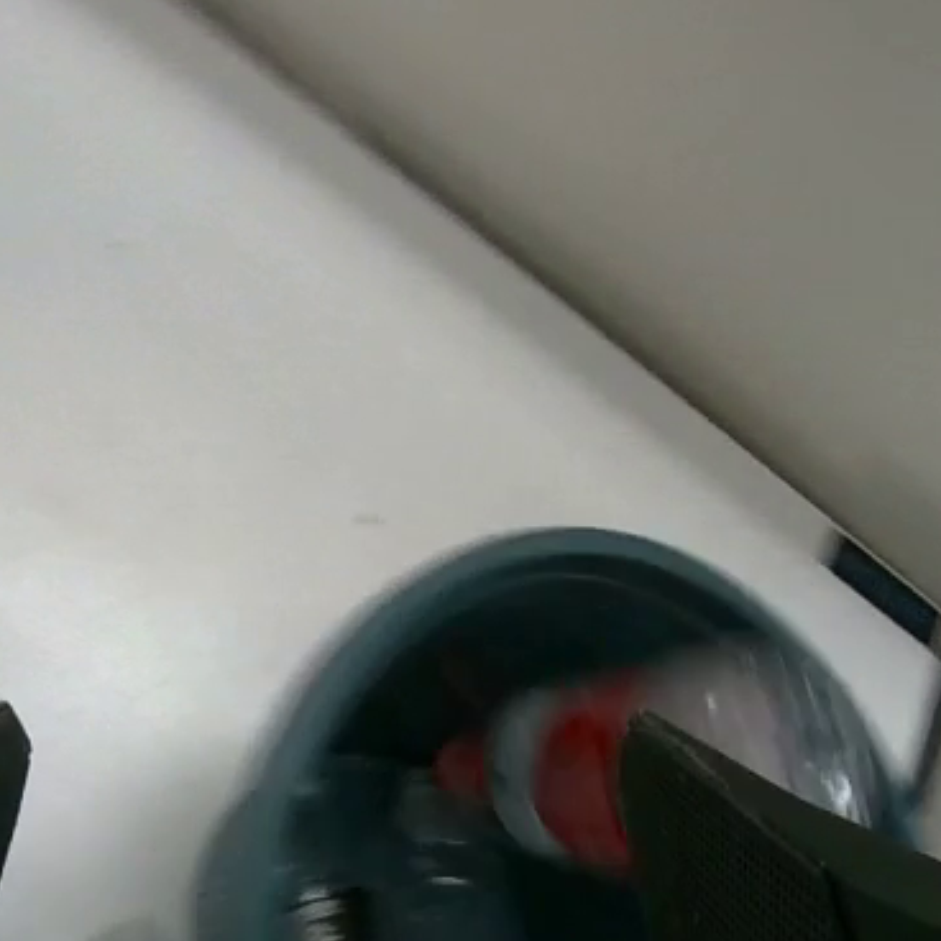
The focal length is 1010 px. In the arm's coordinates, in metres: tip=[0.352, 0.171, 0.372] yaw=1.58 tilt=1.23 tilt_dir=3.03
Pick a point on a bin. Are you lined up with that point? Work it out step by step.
Bin: pixel (540, 607)
Going straight down, the gripper lands at: (102, 879)
Offset right in the picture: about 0.121 m
Offset up in the picture: about 0.082 m
Picture right, in the arm's axes = (cos(yaw), sin(yaw)) = (cos(1.58), sin(1.58)) = (-0.009, 1.000)
Picture up, in the arm's axes = (-sin(yaw), cos(yaw)) = (-1.000, -0.009)
Move = offset right * picture right + offset up * picture up = 0.121 * (-0.009, 1.000) + 0.082 * (-1.000, -0.009) = (-0.083, 0.120) m
New position = tip + move = (0.352, 0.171) + (-0.083, 0.120) = (0.269, 0.291) m
Length of the move = sqrt((-0.083)^2 + 0.120^2) = 0.146 m
Lined up (within 0.02 m)? 0.146 >= 0.02, so no
